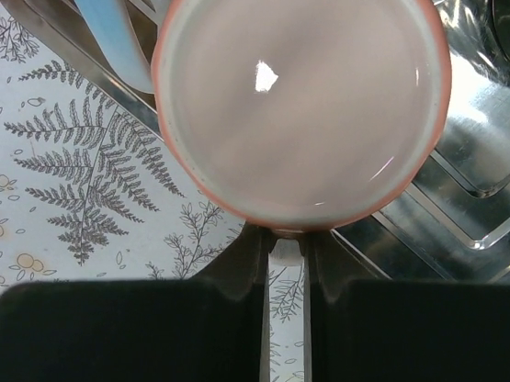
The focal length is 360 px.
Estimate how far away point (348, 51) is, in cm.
9.1
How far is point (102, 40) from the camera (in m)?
0.116
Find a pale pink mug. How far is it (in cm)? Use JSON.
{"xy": [300, 68], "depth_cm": 9.2}
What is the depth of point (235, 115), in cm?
9.6
